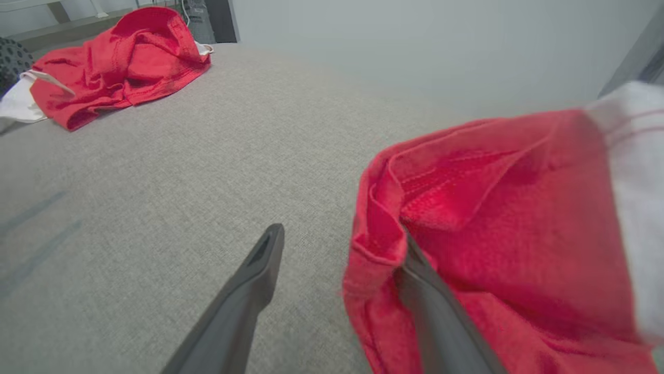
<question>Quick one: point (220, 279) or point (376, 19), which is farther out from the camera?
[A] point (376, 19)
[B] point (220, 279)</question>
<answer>A</answer>
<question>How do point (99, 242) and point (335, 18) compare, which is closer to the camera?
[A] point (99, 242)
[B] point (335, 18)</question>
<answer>A</answer>
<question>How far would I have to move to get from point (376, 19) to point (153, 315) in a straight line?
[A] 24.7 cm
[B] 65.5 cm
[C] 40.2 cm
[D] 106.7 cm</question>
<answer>B</answer>
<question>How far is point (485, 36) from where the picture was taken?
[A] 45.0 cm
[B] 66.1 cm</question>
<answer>A</answer>
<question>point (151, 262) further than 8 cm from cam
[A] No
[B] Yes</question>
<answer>B</answer>
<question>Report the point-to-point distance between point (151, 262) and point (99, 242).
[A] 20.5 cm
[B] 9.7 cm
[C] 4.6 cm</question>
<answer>C</answer>
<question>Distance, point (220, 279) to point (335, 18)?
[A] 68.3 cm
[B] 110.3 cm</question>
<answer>A</answer>
